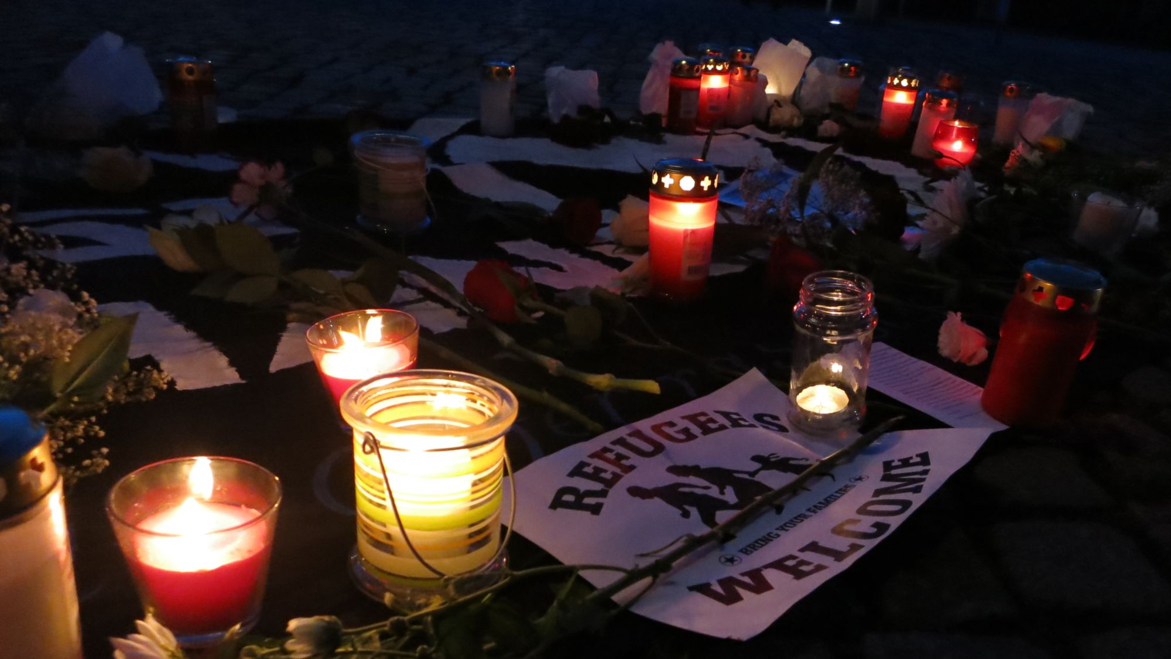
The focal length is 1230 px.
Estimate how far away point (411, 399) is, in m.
0.679
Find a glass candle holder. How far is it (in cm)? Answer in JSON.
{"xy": [426, 481], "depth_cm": 63.0}
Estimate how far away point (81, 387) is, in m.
0.718
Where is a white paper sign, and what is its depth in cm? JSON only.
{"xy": [719, 483], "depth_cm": 78.1}
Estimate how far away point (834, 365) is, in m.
0.886
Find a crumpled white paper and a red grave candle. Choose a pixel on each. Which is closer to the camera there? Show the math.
Crumpled white paper: pixel (98, 91), depth ≈ 148.2 cm
Red grave candle: pixel (198, 542), depth ≈ 59.6 cm
Compare the depths: 59.6 < 148.2
Closer: red grave candle
